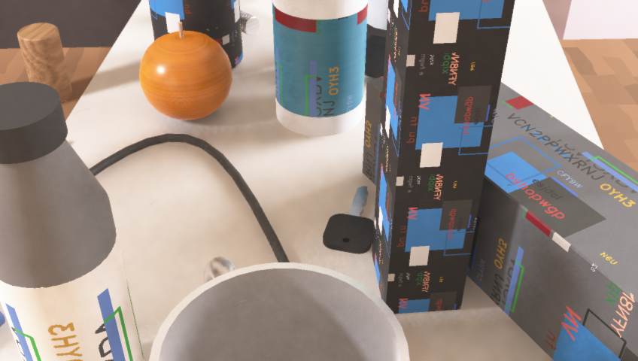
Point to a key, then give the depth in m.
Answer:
(350, 228), 0.415 m

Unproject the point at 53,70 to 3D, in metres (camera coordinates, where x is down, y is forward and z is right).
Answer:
(-0.077, 0.513, -0.185)

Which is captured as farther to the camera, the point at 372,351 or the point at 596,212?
the point at 596,212

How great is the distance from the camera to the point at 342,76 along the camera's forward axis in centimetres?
47.1

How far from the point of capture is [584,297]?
313 mm

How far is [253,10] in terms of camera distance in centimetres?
65.3

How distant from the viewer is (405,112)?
295 mm

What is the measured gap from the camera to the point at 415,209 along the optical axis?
1.074ft

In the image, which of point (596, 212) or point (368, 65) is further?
point (368, 65)

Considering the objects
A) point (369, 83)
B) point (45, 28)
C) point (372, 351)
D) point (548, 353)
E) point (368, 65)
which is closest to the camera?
point (372, 351)

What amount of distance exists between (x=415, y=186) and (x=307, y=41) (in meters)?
0.17

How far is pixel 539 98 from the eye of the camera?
535mm

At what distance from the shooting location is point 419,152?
0.31 metres

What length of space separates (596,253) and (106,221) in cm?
19.8

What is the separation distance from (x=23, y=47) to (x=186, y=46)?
0.387 feet

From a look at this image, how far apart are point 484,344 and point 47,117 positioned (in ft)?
0.74

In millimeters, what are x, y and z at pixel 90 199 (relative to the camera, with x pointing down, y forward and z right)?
(7, 259, -80)

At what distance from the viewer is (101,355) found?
289 mm
